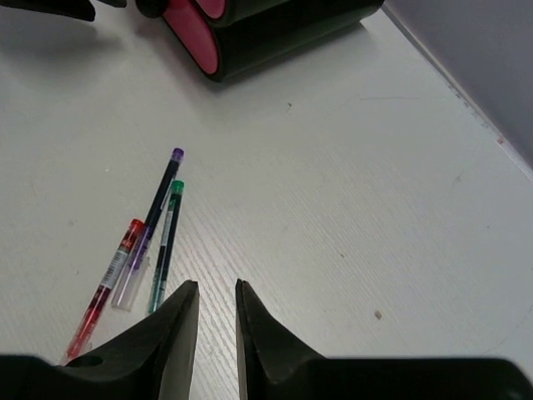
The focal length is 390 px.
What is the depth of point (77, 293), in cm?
29.3
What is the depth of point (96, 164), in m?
0.330
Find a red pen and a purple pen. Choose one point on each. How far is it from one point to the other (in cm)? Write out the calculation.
Red pen: at (90, 317), depth ≈ 28.4 cm
Purple pen: at (130, 276), depth ≈ 30.0 cm
Offset across the image ≈ 3.8 cm
Depth offset = 30.0 - 28.4 = 1.6 cm
Total distance = sqrt(offset across the image^2 + depth offset^2) = sqrt(3.8^2 + 1.6^2) = 4.1 cm
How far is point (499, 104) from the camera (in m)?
0.402
